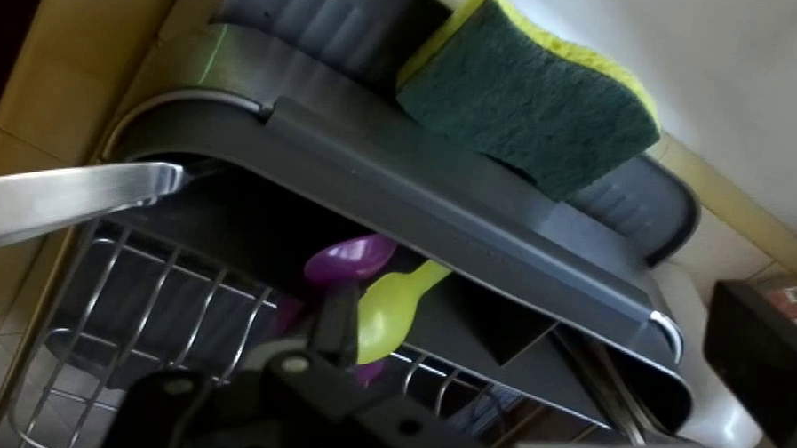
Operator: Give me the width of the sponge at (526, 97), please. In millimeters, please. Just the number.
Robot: 69
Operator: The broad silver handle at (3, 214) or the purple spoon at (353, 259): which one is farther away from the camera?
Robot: purple spoon
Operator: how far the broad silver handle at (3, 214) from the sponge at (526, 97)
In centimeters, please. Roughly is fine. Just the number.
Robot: 22
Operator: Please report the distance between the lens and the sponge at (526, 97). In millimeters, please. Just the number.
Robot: 311
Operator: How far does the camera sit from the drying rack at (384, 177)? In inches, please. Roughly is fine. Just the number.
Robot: 11
